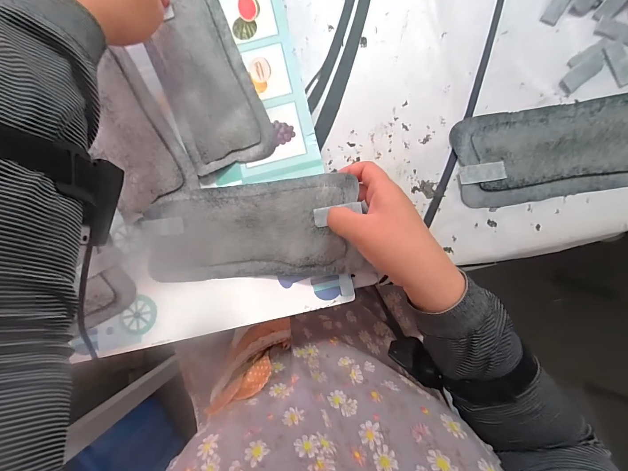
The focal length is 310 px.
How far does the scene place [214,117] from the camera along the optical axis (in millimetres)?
337

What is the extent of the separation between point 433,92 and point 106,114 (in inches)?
14.43

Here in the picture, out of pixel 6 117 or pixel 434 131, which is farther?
pixel 434 131

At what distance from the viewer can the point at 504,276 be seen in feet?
4.60

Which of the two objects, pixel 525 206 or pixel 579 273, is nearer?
pixel 525 206

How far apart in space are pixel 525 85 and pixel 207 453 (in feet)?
1.57

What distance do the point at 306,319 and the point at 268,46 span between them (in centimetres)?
35.4

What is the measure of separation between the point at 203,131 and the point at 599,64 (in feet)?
1.45

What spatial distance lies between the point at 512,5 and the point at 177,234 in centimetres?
44.9

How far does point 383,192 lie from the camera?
0.871 ft

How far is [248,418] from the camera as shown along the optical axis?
0.27 metres

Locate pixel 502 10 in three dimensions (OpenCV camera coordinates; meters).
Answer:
(0.212, -0.253, 0.345)

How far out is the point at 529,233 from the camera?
0.33 metres

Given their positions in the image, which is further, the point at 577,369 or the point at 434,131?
the point at 577,369

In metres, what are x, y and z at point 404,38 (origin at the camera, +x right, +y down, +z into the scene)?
(0.102, -0.224, 0.348)

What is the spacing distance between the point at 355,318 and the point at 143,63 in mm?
428

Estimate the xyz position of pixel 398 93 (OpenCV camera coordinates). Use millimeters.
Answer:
(95, -160, 346)

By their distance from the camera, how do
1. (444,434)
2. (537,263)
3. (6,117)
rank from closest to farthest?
(6,117) < (444,434) < (537,263)

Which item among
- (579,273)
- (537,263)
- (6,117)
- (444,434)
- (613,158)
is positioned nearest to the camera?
(6,117)

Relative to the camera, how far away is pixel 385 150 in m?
0.34

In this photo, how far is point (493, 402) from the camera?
0.27 m

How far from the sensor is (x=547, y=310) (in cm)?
122.3

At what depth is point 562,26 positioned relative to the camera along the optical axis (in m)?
0.34
